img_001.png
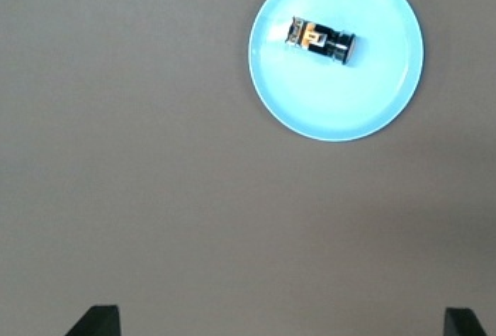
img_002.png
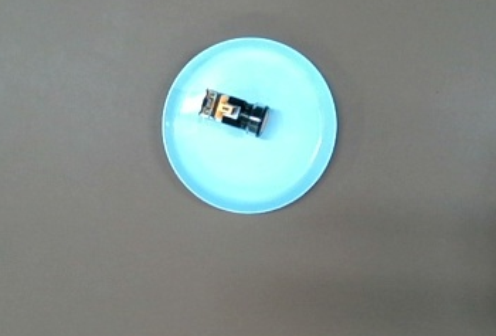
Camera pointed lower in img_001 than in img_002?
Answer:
Yes.
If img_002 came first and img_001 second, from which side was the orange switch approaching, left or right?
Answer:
Left.
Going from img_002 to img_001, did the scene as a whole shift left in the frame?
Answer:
No.
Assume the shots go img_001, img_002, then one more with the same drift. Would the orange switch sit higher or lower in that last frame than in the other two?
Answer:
Lower.
